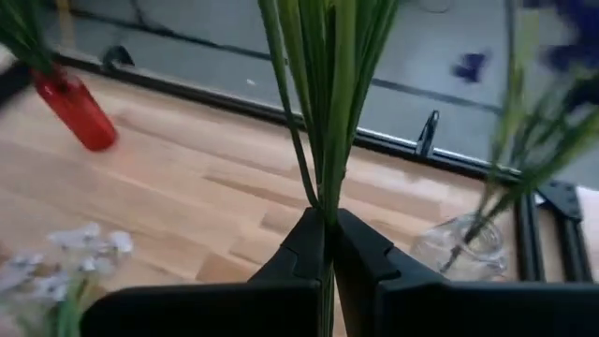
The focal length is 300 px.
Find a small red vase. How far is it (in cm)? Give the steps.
Pixel: (61, 88)
Endpoints: (49, 75), (110, 145)
Size in pixels = sqrt((110 - 49)^2 + (145 - 75)^2) = 93 px
Actual size ≈ 12.5 cm
Depth = focal length * actual size / size in pixels = 300 * 12.5 / 93 = 40.3 cm
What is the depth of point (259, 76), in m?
1.948
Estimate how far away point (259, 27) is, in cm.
227.6
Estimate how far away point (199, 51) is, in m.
2.096
